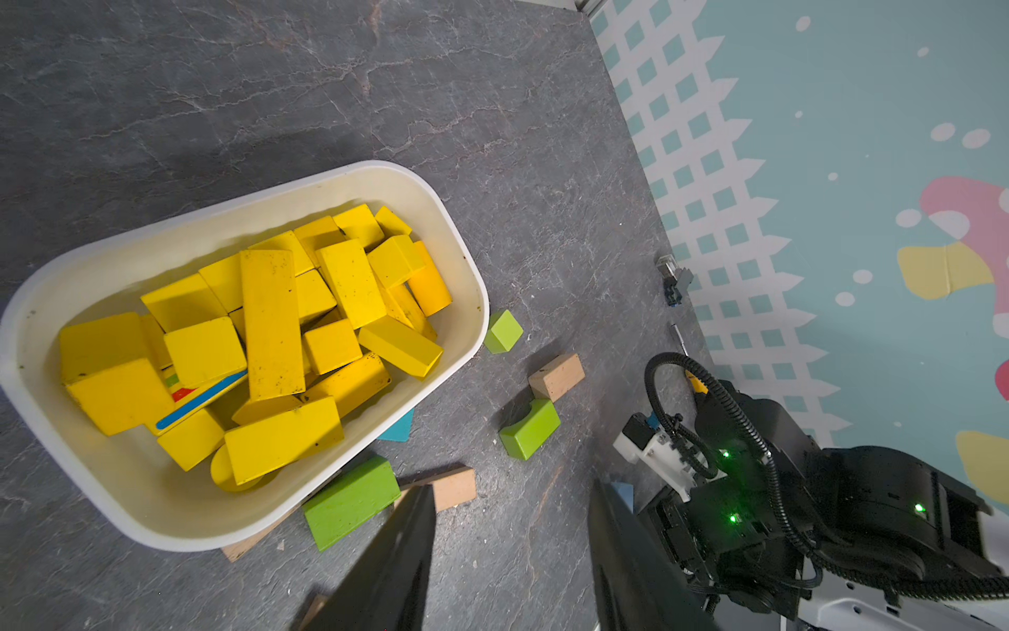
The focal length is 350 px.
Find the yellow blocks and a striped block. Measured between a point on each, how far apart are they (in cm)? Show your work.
Yellow blocks: at (271, 323), depth ≈ 22.9 cm
Striped block: at (203, 397), depth ≈ 21.5 cm
Offset in the image plane ≈ 5.3 cm
Depth offset = 22.9 - 21.5 = 1.4 cm
Total distance = sqrt(offset in the image plane^2 + depth offset^2) = sqrt(5.3^2 + 1.4^2) = 5.5 cm
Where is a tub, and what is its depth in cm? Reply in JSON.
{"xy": [164, 519], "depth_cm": 17.9}
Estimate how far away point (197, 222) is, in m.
0.201
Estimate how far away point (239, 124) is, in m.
0.275
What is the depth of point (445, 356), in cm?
29.5
